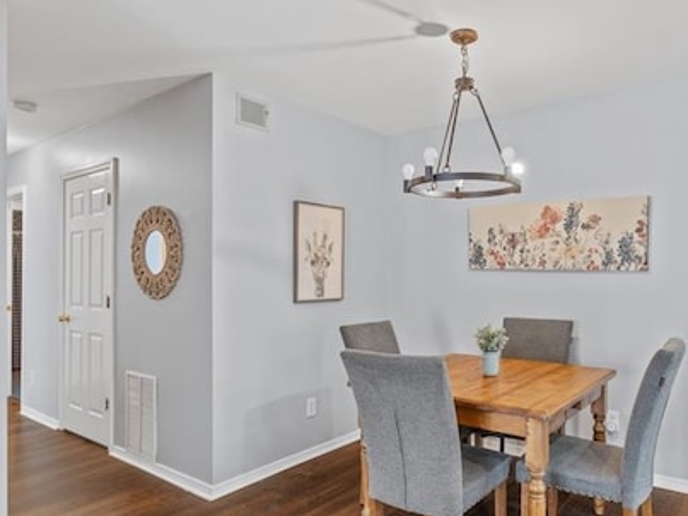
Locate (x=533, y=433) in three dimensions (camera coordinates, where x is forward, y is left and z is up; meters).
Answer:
(2.05, -0.77, -0.71)

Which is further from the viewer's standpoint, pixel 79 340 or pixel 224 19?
pixel 79 340

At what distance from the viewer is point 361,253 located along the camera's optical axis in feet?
14.2

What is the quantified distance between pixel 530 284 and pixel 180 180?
2.41m

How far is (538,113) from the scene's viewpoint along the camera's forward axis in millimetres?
3624

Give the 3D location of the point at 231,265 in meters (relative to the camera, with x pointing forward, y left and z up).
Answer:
(3.37, 0.67, -0.05)

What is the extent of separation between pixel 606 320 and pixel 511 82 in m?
1.61

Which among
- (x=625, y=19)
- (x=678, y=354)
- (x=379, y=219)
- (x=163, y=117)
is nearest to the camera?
(x=678, y=354)

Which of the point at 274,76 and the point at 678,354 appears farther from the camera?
the point at 274,76

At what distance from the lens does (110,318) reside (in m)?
4.10

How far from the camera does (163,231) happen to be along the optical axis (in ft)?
11.9

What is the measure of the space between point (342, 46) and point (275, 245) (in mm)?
1361

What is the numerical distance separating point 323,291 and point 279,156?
39.3 inches

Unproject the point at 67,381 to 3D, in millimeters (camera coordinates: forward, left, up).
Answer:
(4617, 2218, -1015)

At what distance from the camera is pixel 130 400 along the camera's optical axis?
153 inches

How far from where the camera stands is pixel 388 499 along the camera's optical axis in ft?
7.13

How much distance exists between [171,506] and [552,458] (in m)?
2.12

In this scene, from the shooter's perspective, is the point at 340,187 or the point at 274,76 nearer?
the point at 274,76

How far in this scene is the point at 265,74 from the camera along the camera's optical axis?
3.29m

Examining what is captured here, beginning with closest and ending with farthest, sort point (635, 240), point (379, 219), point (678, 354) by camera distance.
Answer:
point (678, 354) → point (635, 240) → point (379, 219)

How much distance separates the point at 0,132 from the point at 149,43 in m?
0.82

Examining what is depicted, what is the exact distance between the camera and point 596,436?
2.78m

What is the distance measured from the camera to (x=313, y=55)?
297 centimetres
